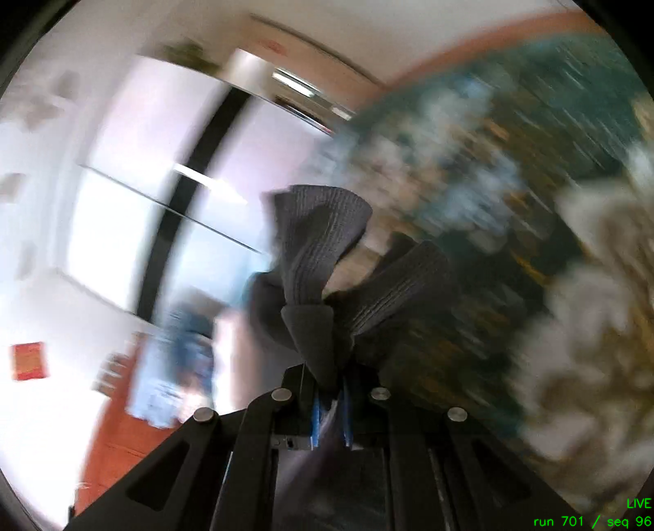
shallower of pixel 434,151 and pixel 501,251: pixel 501,251
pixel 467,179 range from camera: 0.238 meters
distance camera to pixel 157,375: 0.941 meters
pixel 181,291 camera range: 1.820 meters
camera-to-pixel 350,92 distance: 2.310 meters
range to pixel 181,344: 1.260 meters
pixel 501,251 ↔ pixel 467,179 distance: 0.112 meters
